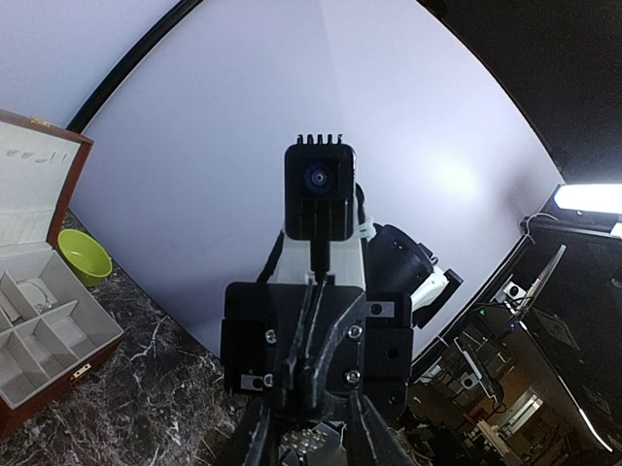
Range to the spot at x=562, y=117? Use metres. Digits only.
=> 1.690
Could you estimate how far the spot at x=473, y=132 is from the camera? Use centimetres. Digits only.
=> 69.8
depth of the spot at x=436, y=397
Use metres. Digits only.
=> 4.125
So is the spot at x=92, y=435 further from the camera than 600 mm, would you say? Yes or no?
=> no
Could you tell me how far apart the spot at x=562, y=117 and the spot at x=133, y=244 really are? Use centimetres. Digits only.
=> 250.2
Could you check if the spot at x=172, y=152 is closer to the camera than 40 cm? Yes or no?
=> no
